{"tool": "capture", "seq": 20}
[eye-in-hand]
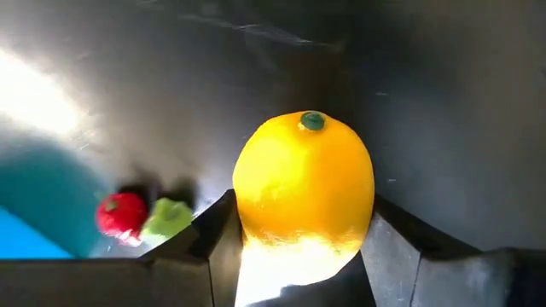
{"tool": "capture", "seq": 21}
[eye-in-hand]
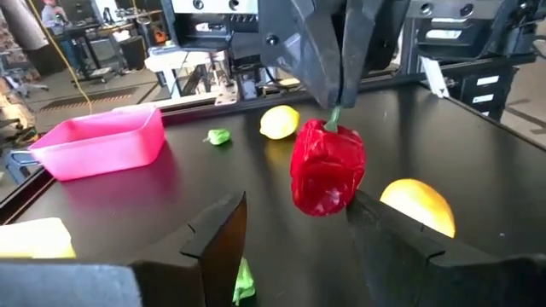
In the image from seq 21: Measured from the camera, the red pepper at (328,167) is 9 cm away.
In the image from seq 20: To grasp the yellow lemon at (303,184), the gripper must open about 4 cm.
